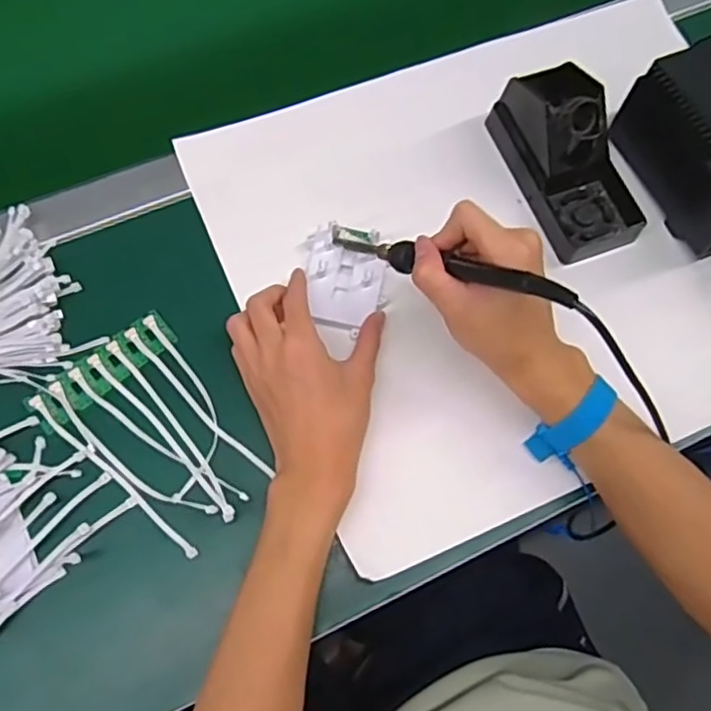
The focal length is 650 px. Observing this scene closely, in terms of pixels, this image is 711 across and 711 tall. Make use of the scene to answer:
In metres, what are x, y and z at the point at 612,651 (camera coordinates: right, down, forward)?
(0.249, 0.288, 0.635)

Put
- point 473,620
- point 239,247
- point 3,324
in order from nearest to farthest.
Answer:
1. point 3,324
2. point 239,247
3. point 473,620

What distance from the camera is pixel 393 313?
0.498 meters

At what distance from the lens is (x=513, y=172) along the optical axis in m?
0.552

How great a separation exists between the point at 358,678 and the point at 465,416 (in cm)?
38.7

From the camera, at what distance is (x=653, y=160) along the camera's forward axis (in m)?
0.533

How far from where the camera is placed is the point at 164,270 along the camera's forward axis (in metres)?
0.511

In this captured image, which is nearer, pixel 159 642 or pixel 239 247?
pixel 159 642

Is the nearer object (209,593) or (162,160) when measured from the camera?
(209,593)

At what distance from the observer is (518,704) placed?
46.5 cm

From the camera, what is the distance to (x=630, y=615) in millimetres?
627

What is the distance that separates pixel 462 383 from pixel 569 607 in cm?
32.3

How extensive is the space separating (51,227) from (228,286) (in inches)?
5.95

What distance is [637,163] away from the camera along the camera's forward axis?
550 mm

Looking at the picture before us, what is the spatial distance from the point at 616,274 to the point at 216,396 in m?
0.351

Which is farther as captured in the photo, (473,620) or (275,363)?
(473,620)

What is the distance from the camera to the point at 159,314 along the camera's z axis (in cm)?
49.5

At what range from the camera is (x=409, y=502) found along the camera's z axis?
0.455 meters

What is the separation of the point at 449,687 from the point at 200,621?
211 millimetres

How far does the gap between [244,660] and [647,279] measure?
43.0 cm

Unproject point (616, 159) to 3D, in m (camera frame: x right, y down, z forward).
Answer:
(0.227, -0.171, 0.567)

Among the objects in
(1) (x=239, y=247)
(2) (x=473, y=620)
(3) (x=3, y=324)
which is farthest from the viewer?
(2) (x=473, y=620)

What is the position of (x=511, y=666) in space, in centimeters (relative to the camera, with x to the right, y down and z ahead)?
(12.5, 24.8, 52.0)
